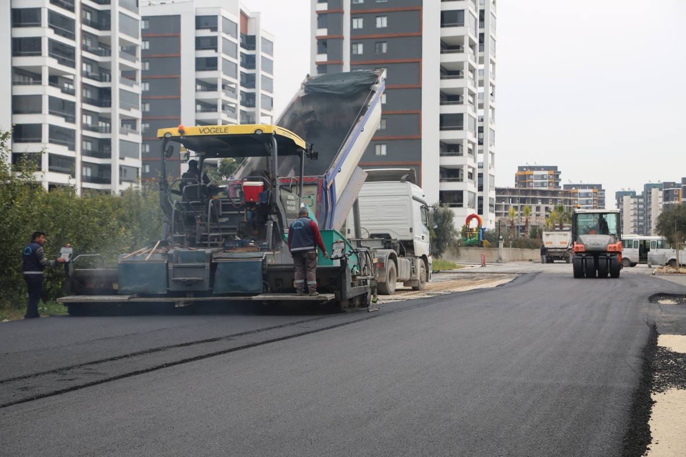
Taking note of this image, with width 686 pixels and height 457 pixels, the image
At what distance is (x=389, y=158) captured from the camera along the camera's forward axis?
2596 inches

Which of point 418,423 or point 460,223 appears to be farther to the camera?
point 460,223

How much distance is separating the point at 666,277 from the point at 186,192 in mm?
26422

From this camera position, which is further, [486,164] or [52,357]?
[486,164]

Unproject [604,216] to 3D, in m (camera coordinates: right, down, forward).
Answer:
(10.91, -0.51, 28.09)

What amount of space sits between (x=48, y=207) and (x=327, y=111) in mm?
6648

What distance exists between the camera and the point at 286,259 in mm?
11867

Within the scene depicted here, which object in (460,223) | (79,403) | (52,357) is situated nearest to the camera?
(79,403)

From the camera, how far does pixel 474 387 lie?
590 cm

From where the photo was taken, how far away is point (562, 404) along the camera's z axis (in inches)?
209

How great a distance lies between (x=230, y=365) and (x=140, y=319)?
4.84 metres

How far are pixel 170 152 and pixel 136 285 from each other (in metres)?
2.56

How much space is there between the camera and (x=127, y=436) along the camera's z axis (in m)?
4.41

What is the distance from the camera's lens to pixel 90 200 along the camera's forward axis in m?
16.6

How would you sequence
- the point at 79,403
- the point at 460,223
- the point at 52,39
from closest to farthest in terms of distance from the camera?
the point at 79,403
the point at 52,39
the point at 460,223

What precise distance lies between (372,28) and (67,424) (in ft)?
218

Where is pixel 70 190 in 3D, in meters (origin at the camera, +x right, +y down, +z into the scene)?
(-7.38, -1.03, 18.23)

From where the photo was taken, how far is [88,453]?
4082 mm

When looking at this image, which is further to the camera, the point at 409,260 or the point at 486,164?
the point at 486,164

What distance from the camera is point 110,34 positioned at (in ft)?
205

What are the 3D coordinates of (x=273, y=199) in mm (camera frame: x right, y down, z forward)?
(-1208, -512, 11711)

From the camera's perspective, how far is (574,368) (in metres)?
6.84

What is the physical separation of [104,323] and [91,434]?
21.3 feet
